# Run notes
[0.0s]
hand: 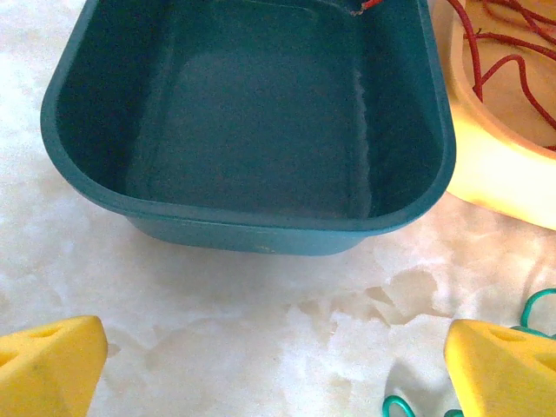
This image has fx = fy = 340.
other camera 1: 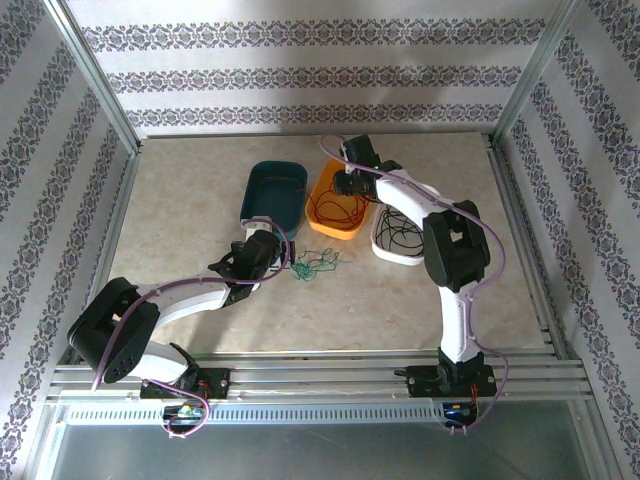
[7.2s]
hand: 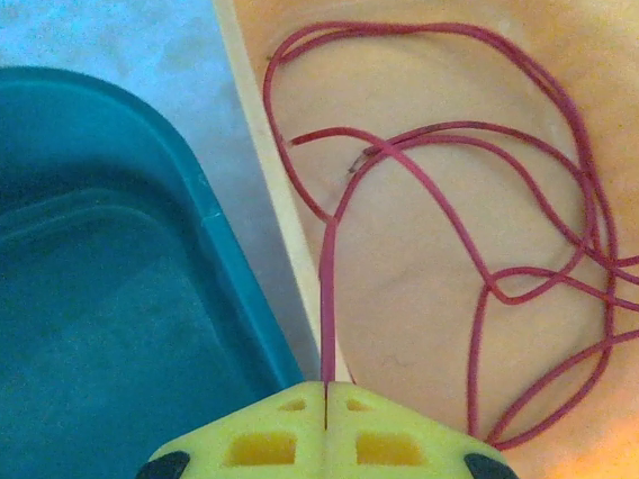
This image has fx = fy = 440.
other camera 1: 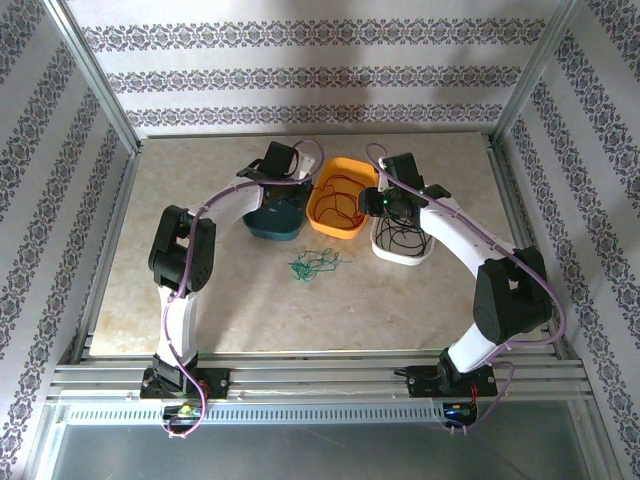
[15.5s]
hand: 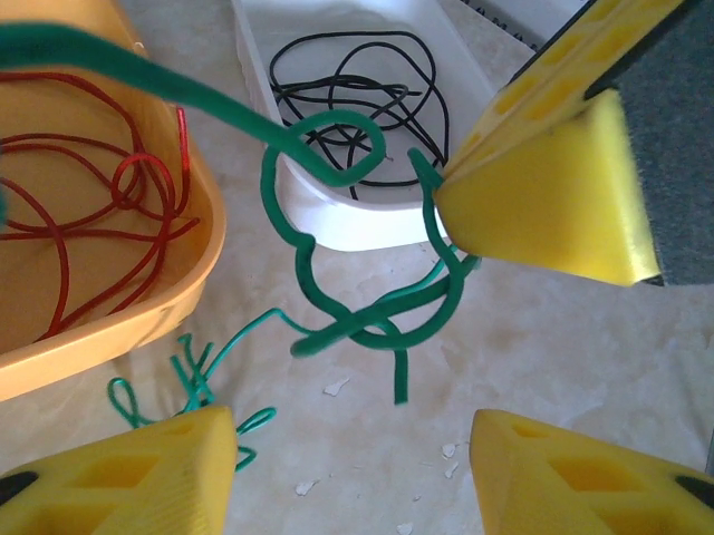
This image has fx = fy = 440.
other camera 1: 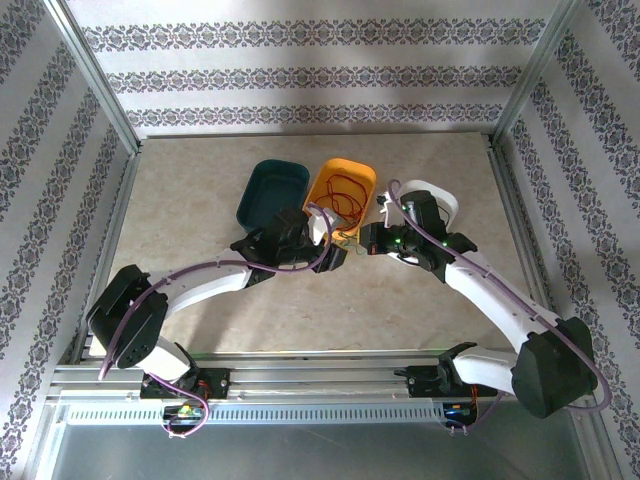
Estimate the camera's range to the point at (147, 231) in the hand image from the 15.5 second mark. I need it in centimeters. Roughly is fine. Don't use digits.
Twenty-six centimetres.
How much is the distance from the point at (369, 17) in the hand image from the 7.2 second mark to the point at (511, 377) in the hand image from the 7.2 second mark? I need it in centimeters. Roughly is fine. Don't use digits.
Seventeen centimetres.
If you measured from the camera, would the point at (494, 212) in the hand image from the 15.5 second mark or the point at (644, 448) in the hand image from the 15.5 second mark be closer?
The point at (494, 212) in the hand image from the 15.5 second mark.
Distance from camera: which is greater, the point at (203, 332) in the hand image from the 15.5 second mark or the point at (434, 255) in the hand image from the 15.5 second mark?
The point at (434, 255) in the hand image from the 15.5 second mark.
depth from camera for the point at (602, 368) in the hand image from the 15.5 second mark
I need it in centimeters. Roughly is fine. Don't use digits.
Twenty-nine centimetres.
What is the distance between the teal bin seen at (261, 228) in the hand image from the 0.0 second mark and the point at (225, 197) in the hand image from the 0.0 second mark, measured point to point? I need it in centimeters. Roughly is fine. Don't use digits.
Eight centimetres.
